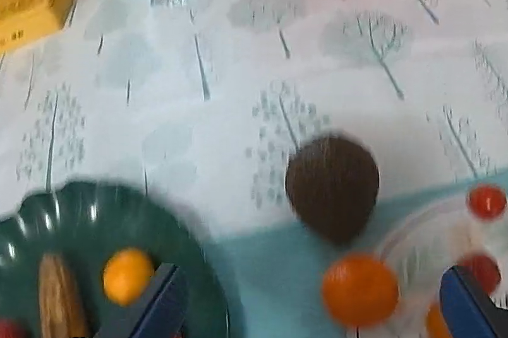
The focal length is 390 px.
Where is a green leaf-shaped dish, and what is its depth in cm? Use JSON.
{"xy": [81, 221], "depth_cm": 25.9}
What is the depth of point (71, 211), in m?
0.259
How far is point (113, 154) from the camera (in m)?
0.305
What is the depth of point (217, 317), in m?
0.219
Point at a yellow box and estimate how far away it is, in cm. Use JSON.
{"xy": [32, 10], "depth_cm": 36.4}
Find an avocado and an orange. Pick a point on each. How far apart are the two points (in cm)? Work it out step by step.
Avocado: at (330, 175), depth ≈ 23.3 cm
Orange: at (359, 283), depth ≈ 21.6 cm
Gap in the image plane ≈ 6.4 cm
Depth gap = 23.3 - 21.6 = 1.7 cm
Distance = √(gap in the image plane² + depth gap²) = √(6.4² + 1.7²) = 6.6 cm
